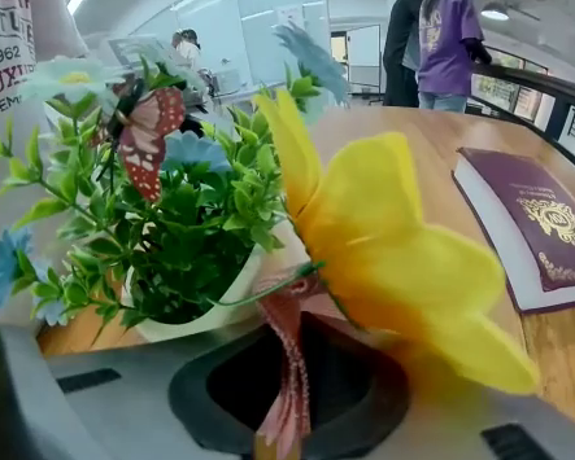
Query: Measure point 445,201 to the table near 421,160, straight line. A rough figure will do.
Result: I'd say 12cm.
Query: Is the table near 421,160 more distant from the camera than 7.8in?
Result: yes
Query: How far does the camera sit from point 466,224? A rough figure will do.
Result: The depth is 18cm.
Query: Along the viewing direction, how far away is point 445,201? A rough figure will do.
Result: Maybe 21cm.
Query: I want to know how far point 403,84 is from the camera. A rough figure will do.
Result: 118cm.
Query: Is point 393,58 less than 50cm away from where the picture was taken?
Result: no
